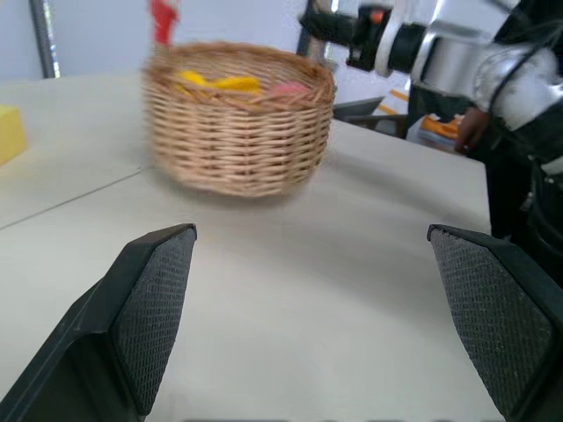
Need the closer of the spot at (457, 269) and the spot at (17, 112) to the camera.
the spot at (457, 269)
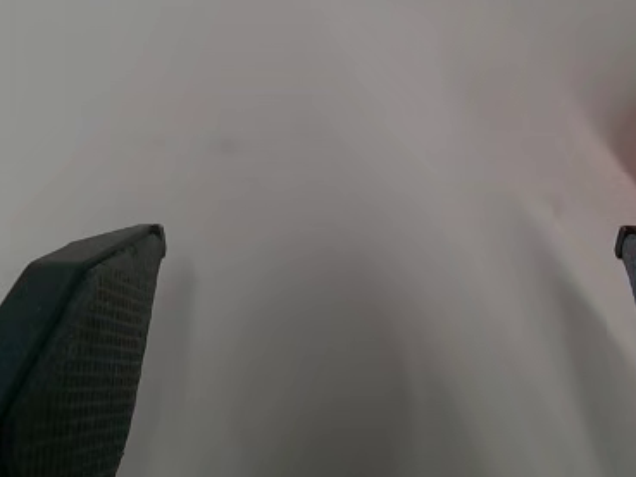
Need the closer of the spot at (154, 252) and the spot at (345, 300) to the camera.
the spot at (154, 252)
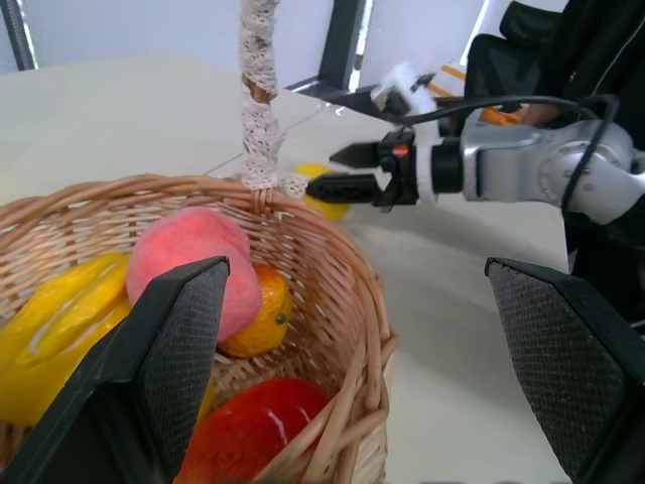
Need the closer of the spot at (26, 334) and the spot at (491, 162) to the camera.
the spot at (26, 334)
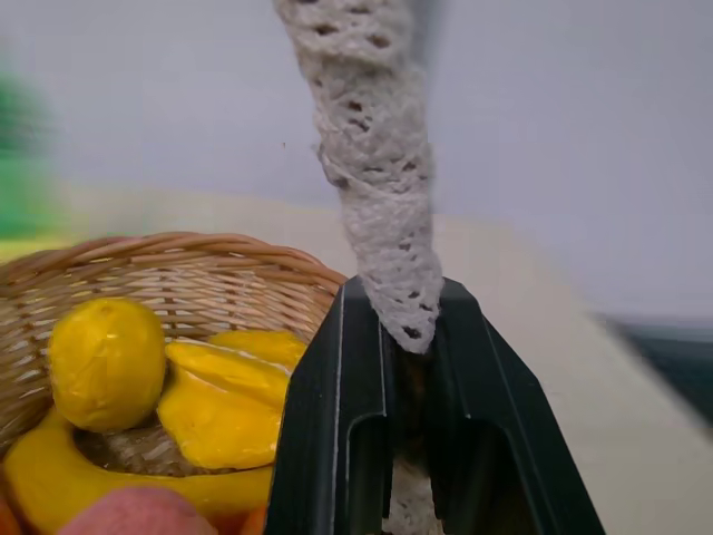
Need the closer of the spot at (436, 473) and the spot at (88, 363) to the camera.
the spot at (436, 473)
